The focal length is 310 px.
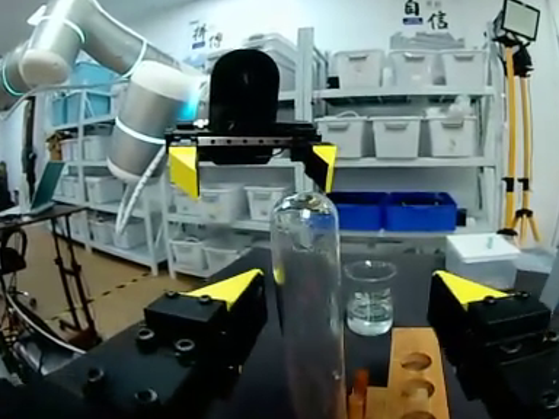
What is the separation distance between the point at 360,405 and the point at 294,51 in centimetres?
225.0

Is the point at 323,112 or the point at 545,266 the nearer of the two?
the point at 545,266

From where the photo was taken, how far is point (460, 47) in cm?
177.4

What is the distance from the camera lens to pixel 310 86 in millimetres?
1756

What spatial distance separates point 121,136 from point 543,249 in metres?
0.741

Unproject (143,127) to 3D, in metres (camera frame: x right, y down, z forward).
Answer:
(-0.192, -0.103, 0.383)

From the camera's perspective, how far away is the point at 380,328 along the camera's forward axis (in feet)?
1.137

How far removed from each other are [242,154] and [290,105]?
6.659 ft

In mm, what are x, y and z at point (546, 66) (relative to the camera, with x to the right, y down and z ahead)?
(2032, -1075, 1505)

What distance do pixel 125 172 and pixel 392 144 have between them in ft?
4.843

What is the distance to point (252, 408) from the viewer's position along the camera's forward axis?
24.5 cm

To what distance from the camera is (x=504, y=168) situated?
1395mm

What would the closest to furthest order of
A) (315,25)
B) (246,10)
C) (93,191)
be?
1. (315,25)
2. (246,10)
3. (93,191)

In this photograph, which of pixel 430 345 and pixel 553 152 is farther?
pixel 553 152

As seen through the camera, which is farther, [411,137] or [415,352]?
[411,137]

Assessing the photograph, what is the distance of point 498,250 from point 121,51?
0.818 meters

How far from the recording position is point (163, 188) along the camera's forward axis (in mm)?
2337

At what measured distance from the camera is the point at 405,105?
1.904m

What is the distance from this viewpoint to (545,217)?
171.2cm

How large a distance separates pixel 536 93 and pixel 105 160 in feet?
12.568

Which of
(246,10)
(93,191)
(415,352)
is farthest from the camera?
(93,191)

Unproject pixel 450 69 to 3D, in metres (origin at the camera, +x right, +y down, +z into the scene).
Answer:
(0.970, -0.809, 1.440)

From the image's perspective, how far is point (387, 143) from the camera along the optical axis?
62.44 inches
